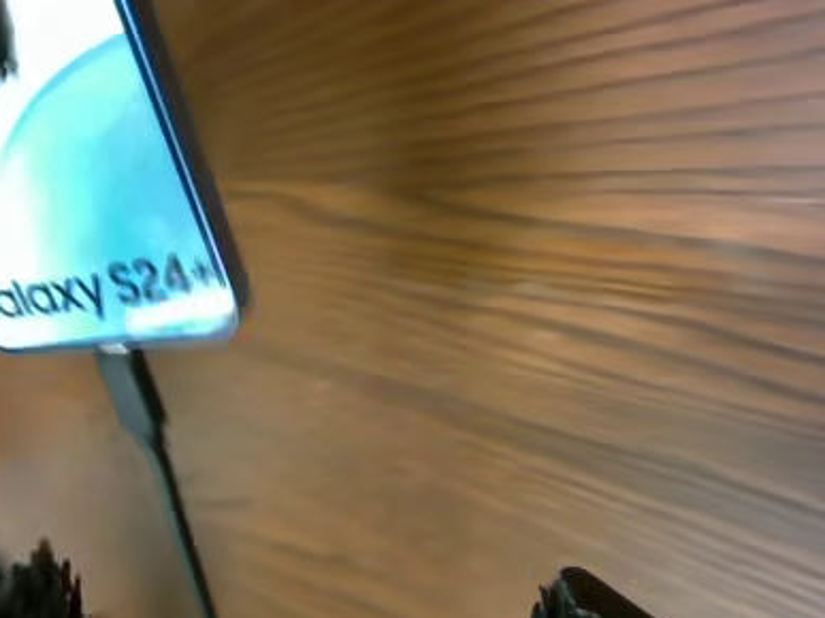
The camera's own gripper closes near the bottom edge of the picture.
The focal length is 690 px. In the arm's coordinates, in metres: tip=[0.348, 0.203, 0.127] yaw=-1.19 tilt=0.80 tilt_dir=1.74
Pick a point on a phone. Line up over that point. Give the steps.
Phone: at (47, 169)
Going straight down, the gripper lands at: (687, 378)
Offset right in the picture ≈ -0.075 m
Offset up in the picture ≈ 0.056 m
Picture right, in the arm's axes = (cos(yaw), sin(yaw)) = (cos(-1.19), sin(-1.19)) = (0.372, -0.928)
Picture up, in the arm's axes = (-sin(yaw), cos(yaw)) = (0.928, 0.372)
Move = offset right × picture right + offset up × picture up = -0.075 × (0.372, -0.928) + 0.056 × (0.928, 0.372) = (0.024, 0.090) m
Goal = tip + move = (0.348, 0.203) + (0.024, 0.090) = (0.372, 0.293) m
Distance to move = √(0.024² + 0.090²) = 0.093 m
Lined up to begin with (within 0.02 m)? 0.093 ≥ 0.02, so no
